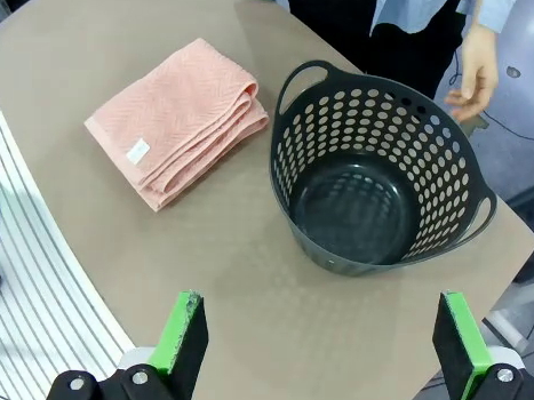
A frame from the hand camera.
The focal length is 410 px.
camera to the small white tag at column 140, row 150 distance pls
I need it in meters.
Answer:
That's 0.613 m.
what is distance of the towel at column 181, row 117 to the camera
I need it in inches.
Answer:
25.0 in from the camera.
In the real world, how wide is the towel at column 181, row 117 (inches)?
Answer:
I'd say 10.1 in.
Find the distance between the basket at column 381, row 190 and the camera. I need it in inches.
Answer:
Close to 26.1 in.
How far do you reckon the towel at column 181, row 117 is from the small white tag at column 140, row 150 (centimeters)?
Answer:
Looks like 8.5 cm.
